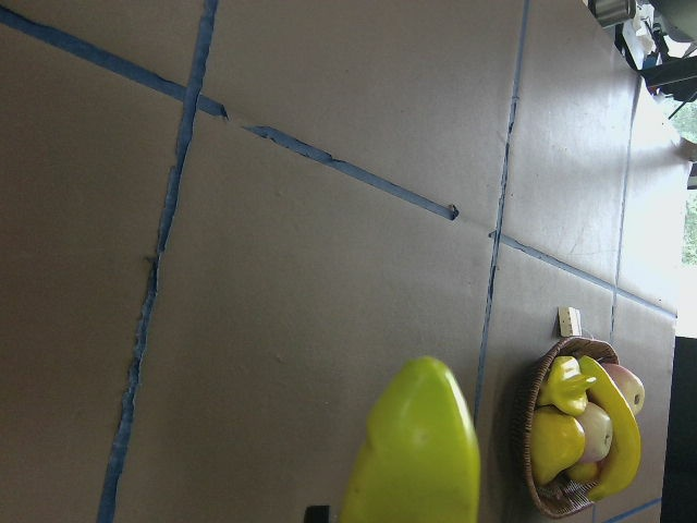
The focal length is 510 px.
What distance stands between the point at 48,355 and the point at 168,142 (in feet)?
0.47

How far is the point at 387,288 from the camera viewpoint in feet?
1.53

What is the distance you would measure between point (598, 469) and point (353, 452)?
15.78 inches

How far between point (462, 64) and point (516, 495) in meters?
0.52

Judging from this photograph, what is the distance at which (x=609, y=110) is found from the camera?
833mm

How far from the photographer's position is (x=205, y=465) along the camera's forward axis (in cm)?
34.5

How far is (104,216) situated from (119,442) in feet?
0.45

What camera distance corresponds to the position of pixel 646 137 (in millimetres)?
966

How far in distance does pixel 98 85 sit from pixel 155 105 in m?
0.03

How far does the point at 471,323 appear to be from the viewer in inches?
22.19

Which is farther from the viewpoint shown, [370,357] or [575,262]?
[575,262]

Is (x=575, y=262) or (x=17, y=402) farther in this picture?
(x=575, y=262)

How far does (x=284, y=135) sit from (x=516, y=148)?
35.5cm

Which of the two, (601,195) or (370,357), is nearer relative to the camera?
(370,357)

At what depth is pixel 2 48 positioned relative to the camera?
26.0 cm

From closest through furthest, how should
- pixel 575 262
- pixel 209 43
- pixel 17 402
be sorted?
pixel 17 402 → pixel 209 43 → pixel 575 262

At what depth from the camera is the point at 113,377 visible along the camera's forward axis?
30.2 cm

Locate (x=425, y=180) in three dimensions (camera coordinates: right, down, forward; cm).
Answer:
(7.6, -8.4, 50.3)

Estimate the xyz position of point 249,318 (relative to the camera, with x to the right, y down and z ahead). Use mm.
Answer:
(-72, 39, 367)

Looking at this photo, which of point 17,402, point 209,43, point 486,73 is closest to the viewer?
point 17,402

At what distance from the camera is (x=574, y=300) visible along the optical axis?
2.467 ft

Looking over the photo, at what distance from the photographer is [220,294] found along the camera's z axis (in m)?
0.35

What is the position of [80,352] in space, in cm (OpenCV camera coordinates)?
(-15.4, 5.0, 28.9)
